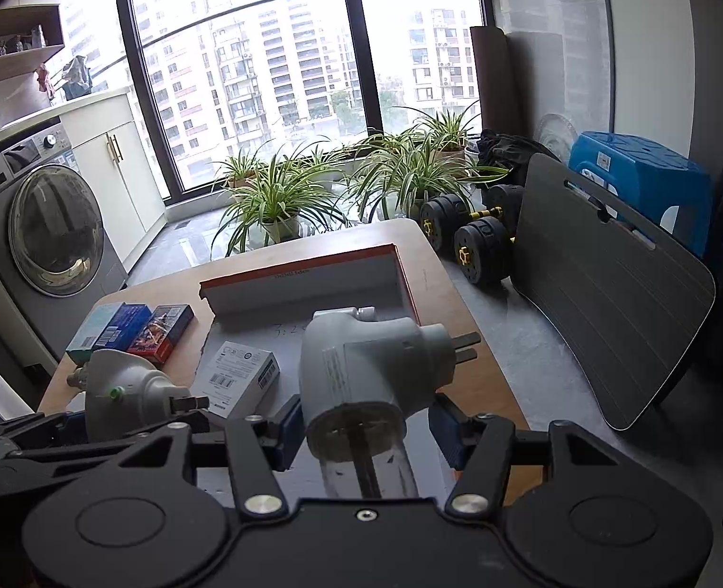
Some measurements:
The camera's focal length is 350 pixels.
1. Which lies at the greater depth: pixel 590,138 or pixel 448,337?
pixel 590,138
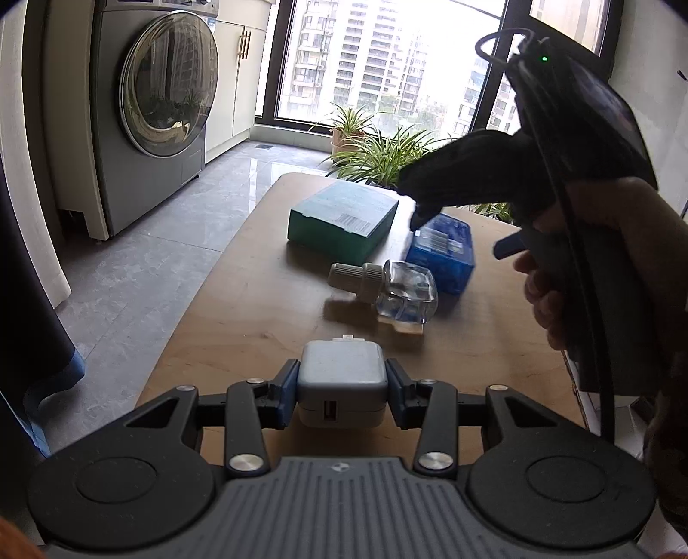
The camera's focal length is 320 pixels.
2. Which lies at the greater depth: pixel 335,406 or pixel 414,35?
pixel 414,35
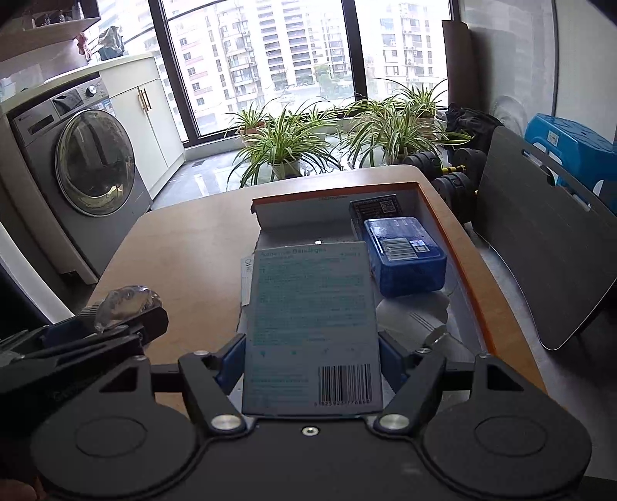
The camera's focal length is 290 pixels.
3. Which lies at the greater depth: pixel 339,226 or pixel 525,84?
pixel 525,84
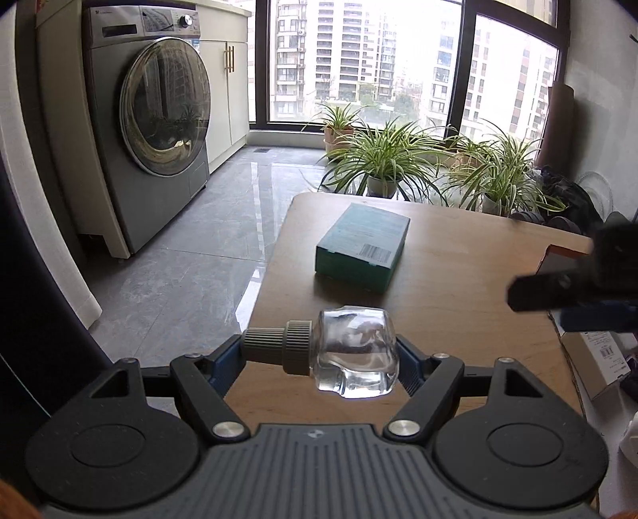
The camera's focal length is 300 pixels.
4. Which lies at the greater depth: pixel 306,156 or pixel 140,161?
pixel 306,156
